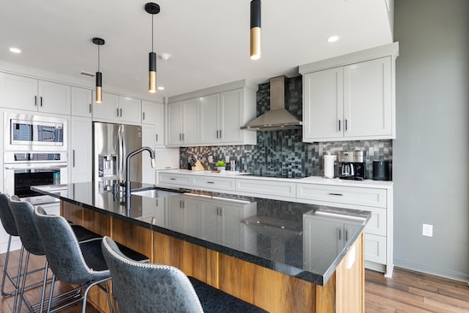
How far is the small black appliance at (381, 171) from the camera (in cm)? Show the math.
Edges: (381, 160), (381, 180)
Physical size ~ 23.1 cm
Size in the image = 180 - 160 = 20 px
Focal length ~ 260 px
Distance from the camera = focal length * physical size / size in the image = 260 * 23.1 / 20 = 300.3 cm
